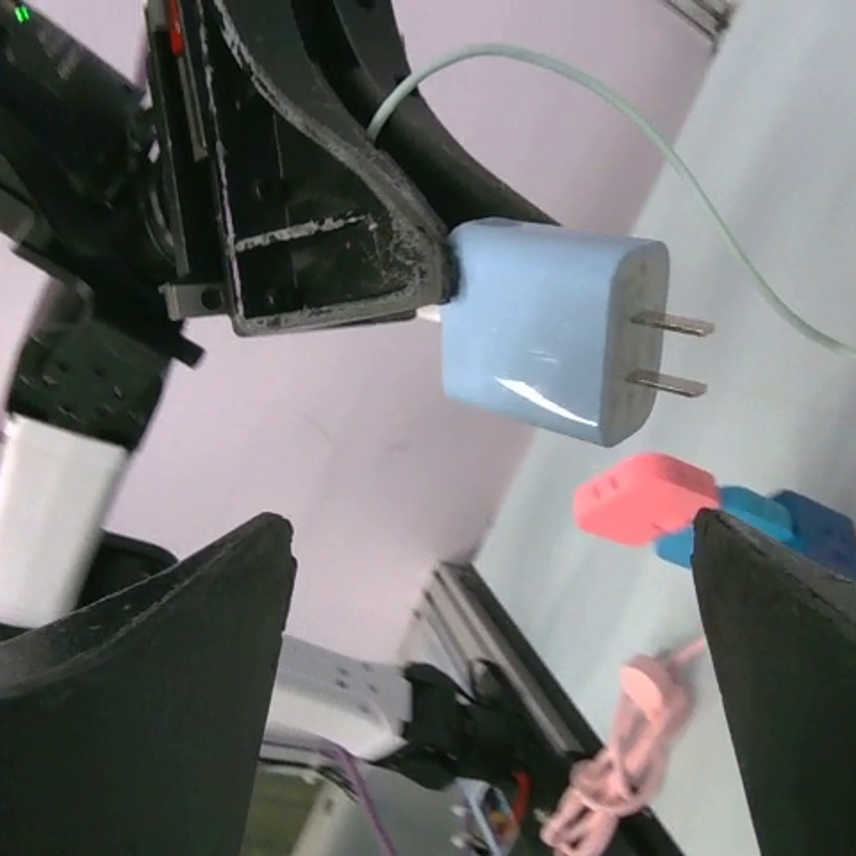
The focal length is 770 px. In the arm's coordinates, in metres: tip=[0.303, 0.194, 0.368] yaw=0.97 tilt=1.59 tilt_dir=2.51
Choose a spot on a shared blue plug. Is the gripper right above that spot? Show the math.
Shared blue plug: pixel (546, 332)
Where the gripper would land: right of the image
Error right in the image ≈ 0.023 m (measured parallel to the ground, though from here the point appears left of the landing spot)
Error up in the image ≈ 0.030 m
Image right, in the arm's axes = (cos(yaw), sin(yaw)) = (cos(0.97), sin(0.97)) = (0.565, 0.825)
Image up, in the arm's axes = (-sin(yaw), cos(yaw)) = (-0.825, 0.565)
Move = error right × image right + error up × image up = 0.023 × (0.565, 0.825) + 0.030 × (-0.825, 0.565) = (-0.012, 0.036) m
Goal = tip + move = (0.303, 0.194) + (-0.012, 0.036) = (0.291, 0.230) m
Length of the move = √((-0.012)² + 0.036²) = 0.038 m
Lined up (within 0.02 m)? 0.038 ≥ 0.02, so no
